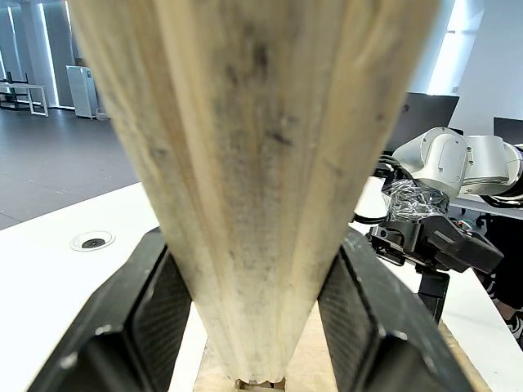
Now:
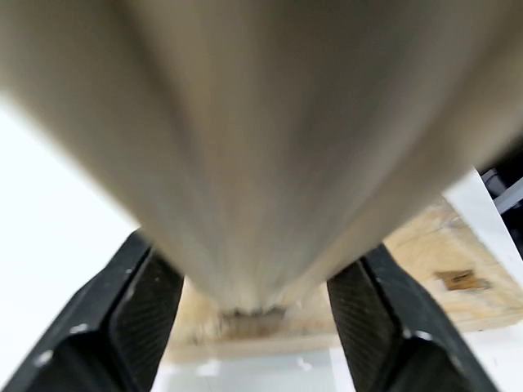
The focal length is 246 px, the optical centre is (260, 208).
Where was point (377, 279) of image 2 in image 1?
on the gripper
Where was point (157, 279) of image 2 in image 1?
on the gripper
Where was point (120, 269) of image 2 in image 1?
on the gripper
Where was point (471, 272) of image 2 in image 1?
out of view
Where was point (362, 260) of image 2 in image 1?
on the gripper
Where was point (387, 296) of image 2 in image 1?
on the gripper
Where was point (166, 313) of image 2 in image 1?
on the gripper
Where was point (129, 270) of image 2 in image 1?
on the gripper
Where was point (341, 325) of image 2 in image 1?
on the gripper
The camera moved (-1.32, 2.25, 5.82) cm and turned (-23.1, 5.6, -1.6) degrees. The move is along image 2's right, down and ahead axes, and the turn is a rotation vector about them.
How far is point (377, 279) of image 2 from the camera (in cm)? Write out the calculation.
Match in image 1: it moves with the camera, so can't triangulate
Depth by eye ≈ 6.0 cm
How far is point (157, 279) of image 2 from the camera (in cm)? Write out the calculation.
Match in image 1: it moves with the camera, so can't triangulate
Depth by eye ≈ 6.7 cm
